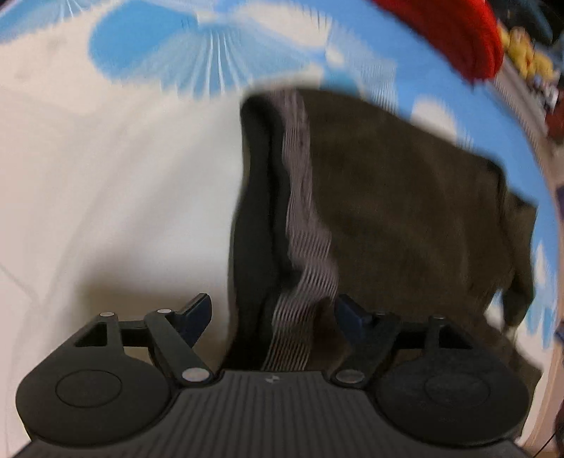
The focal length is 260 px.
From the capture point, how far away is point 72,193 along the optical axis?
0.155 meters

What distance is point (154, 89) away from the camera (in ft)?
0.625

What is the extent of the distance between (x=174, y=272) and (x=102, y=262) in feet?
0.182

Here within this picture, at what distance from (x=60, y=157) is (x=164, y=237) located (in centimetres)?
11.9

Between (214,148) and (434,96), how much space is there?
0.438m

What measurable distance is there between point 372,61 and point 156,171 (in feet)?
1.152

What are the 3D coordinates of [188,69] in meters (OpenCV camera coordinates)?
(-0.085, -0.162, 0.206)

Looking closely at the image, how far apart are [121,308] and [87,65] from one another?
23.6 cm

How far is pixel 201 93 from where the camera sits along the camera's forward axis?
0.206 m

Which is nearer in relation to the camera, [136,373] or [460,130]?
[136,373]

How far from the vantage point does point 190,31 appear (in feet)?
0.701

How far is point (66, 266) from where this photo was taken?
14.6 cm

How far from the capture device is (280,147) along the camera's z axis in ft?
0.663

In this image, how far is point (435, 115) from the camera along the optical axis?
0.361m

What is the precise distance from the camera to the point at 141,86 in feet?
0.612

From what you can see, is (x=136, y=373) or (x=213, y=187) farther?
(x=213, y=187)

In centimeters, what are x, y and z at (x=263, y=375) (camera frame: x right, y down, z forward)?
(-0.4, 3.6, 6.2)

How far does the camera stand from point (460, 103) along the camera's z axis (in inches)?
17.00

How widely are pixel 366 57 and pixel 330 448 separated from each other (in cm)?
43.7

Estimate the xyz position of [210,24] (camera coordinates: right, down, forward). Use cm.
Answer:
(-7.8, -25.0, 22.5)

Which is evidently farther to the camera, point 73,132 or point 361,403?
point 73,132

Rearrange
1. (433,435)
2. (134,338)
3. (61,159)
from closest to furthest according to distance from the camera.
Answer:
(433,435), (134,338), (61,159)

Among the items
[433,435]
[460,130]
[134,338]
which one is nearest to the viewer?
[433,435]
